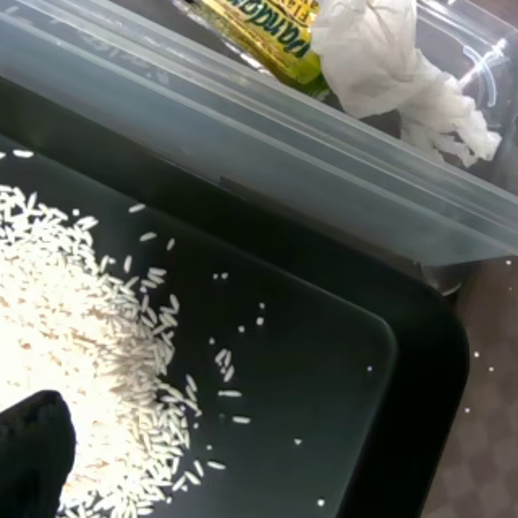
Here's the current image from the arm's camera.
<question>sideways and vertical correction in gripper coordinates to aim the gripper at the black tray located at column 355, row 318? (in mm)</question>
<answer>Right: 19 mm / down: 55 mm.</answer>
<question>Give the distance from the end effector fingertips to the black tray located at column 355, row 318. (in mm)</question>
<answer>122 mm.</answer>
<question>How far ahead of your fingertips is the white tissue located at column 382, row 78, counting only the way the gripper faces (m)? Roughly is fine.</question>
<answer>0.12 m.</answer>
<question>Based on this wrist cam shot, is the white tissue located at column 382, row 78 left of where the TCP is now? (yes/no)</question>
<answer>No.</answer>
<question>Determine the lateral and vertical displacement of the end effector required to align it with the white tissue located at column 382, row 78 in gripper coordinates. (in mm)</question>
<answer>Right: 26 mm / up: 39 mm.</answer>
